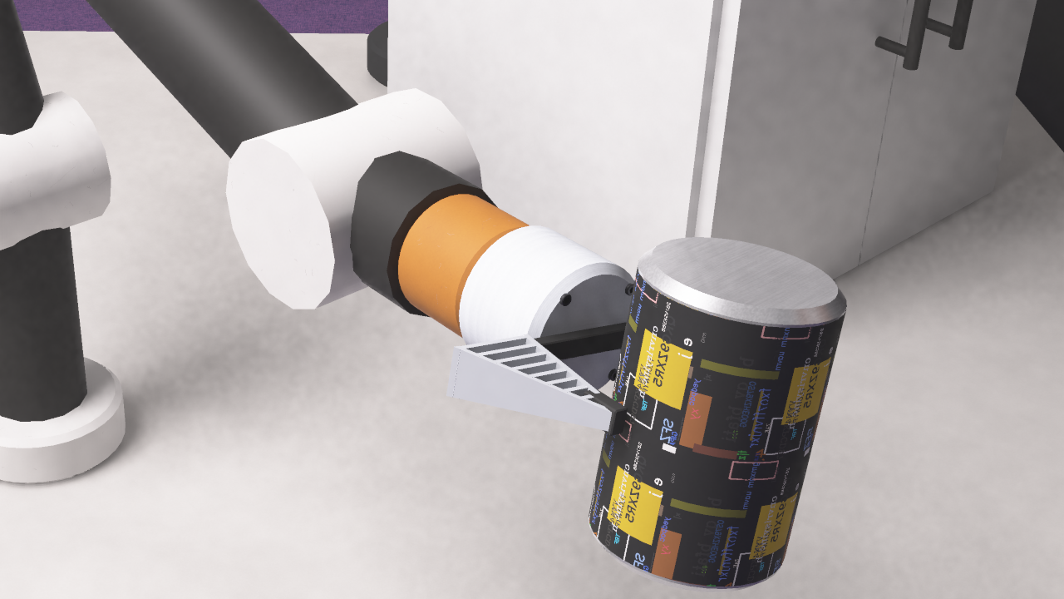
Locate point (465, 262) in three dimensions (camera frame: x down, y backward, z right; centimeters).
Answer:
(-1.5, -65.8, -2.6)

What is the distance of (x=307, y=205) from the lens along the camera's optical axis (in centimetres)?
70.5

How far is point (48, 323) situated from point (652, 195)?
1.378 feet

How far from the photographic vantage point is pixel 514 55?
3.987 feet

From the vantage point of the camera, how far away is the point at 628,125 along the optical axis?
45.43 inches

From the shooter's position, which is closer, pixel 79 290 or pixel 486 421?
pixel 486 421

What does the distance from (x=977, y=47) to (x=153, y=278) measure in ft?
2.21

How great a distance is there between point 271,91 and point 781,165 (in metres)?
0.52

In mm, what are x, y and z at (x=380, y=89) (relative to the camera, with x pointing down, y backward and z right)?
(-200, -1567, -144)

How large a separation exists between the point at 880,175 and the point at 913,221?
3.63 inches

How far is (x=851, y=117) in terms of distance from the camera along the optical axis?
1219 millimetres

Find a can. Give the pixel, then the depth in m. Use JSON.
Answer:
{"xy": [715, 412], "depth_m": 0.555}

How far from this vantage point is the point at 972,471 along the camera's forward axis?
1104mm

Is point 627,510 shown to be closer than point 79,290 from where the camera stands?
Yes

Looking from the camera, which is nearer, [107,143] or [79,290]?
[79,290]

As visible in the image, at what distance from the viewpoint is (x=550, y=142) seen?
1219mm

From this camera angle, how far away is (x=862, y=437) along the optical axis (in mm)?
1130

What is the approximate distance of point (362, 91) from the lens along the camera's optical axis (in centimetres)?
156.1
